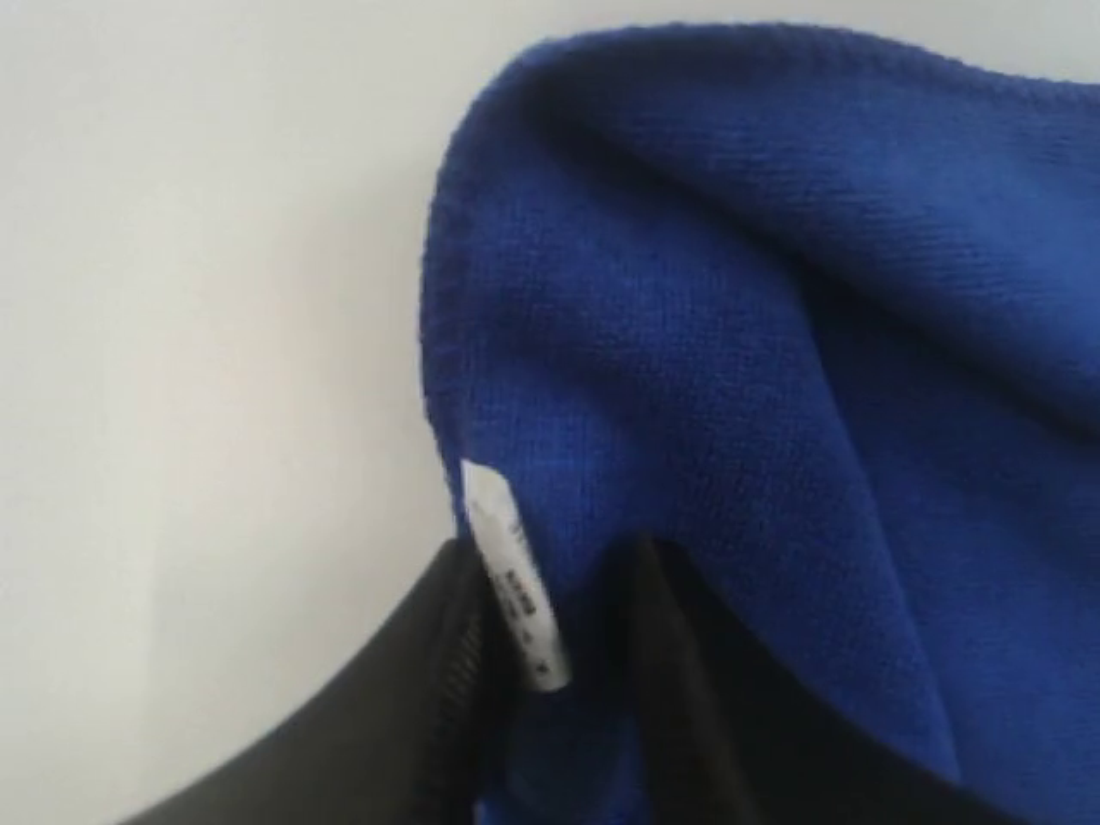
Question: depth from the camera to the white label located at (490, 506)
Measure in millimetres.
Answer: Looks like 104 millimetres.

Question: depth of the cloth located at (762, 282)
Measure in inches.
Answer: I'd estimate 4.7 inches.

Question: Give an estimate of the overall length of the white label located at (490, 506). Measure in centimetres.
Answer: Approximately 3.0 centimetres.

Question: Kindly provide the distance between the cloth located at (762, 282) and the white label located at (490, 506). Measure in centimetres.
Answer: Just about 5.0 centimetres.

